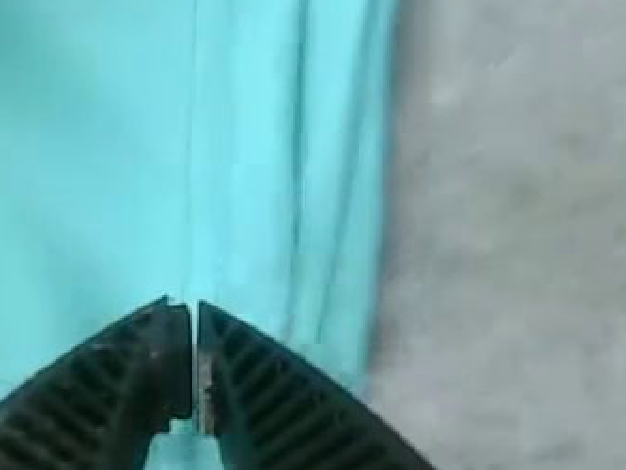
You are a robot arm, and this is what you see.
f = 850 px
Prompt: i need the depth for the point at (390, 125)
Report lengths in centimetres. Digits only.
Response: 16

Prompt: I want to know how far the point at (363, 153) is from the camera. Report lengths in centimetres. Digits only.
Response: 15

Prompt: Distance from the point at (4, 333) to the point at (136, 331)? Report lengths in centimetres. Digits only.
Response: 6

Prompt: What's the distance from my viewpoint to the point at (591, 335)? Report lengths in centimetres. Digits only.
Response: 18

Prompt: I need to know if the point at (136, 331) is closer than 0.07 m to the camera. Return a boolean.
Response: false

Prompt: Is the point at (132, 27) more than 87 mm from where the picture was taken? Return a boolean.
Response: true

